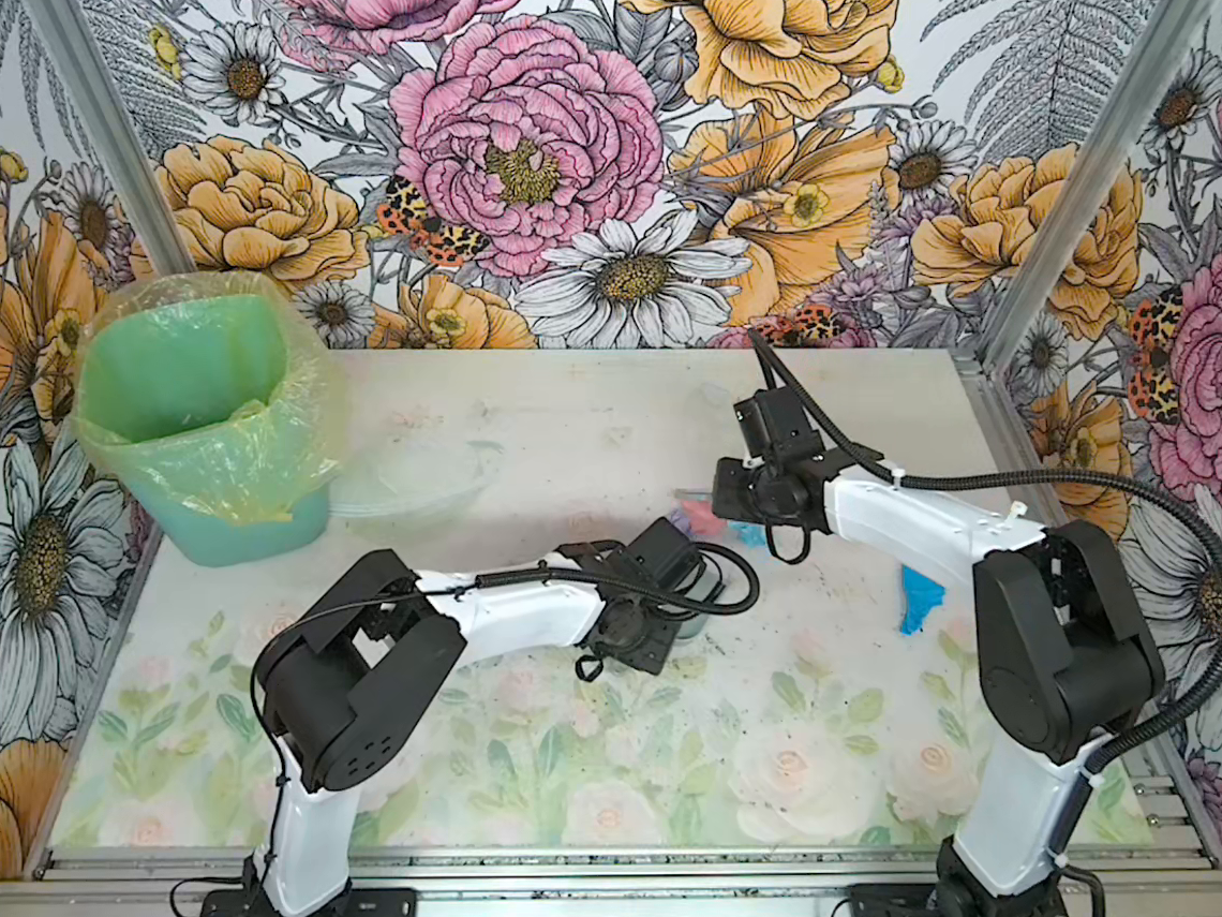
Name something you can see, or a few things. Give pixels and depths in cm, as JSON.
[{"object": "green bin with bag", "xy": [218, 398], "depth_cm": 100.0}]
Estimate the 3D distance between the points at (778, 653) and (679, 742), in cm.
16.2
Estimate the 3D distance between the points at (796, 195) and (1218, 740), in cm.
77.5
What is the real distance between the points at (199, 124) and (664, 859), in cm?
97.3
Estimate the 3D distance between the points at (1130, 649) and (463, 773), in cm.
61.0
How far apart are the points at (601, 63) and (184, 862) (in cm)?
95.6
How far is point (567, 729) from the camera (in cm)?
87.7
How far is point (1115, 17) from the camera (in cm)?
90.2
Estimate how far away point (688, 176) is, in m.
1.04
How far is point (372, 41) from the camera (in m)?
0.91
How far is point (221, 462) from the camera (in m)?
0.79
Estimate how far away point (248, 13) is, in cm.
88.4
